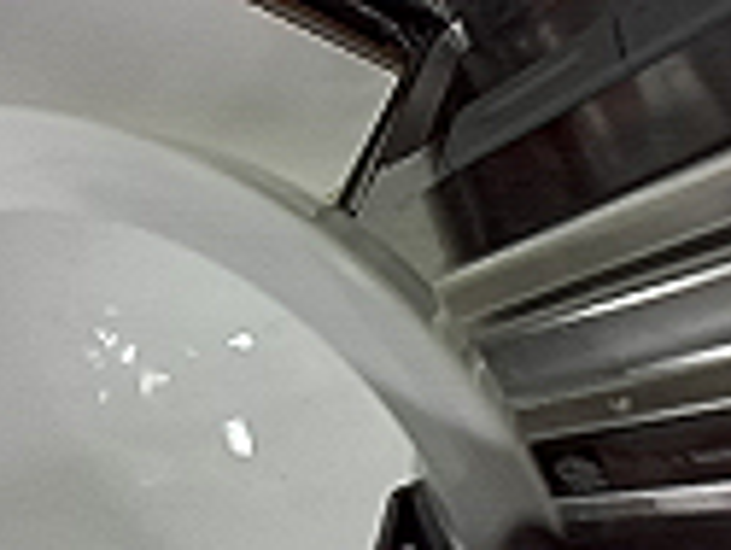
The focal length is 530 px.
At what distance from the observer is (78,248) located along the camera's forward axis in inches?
5.86

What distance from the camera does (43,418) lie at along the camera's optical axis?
172mm

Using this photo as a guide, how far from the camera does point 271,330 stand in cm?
16.5

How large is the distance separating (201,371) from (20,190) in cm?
7.5

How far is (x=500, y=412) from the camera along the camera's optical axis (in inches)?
3.97

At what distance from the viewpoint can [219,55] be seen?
61.0cm

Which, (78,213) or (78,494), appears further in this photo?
(78,494)

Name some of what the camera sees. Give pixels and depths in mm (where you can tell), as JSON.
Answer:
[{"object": "bowl", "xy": [108, 394], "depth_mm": 174}, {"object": "door", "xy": [652, 336]}]

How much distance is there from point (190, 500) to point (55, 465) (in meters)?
0.044

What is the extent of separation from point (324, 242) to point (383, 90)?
2.209 ft

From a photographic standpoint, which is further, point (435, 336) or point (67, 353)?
point (67, 353)

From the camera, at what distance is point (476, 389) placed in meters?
0.101

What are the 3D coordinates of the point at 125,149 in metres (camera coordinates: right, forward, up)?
(-0.049, 0.110, 0.026)

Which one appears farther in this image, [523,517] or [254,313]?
[254,313]

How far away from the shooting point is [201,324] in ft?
0.545

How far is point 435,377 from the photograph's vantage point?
0.325ft

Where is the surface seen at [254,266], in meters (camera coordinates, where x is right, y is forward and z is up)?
(-0.022, 0.105, 0.002)

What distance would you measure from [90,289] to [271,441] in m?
0.074
